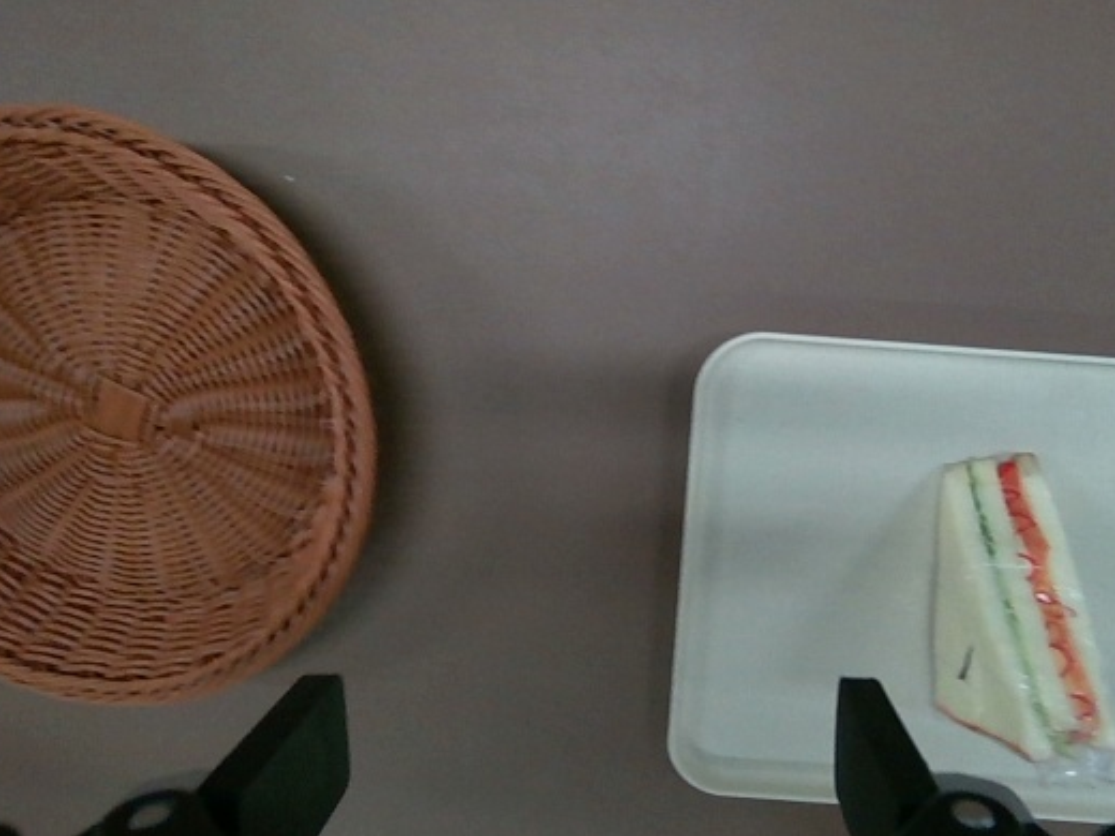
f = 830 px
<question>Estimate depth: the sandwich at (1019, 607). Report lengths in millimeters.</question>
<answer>Maybe 388 millimeters.</answer>
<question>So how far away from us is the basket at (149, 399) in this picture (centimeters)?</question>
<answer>About 42.9 centimeters from the camera.</answer>
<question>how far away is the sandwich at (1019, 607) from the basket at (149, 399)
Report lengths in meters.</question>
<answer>Estimated: 0.447 meters.</answer>
